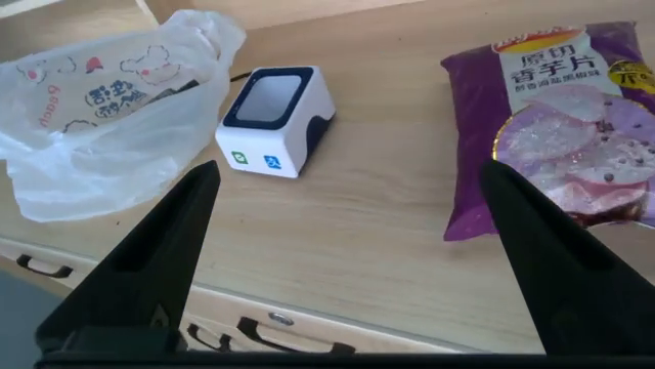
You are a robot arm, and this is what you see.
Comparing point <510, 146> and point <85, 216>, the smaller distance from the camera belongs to point <510, 146>.
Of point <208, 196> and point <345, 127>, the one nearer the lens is point <208, 196>.
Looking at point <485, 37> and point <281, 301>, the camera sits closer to point <281, 301>.
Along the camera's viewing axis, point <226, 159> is 41cm out.
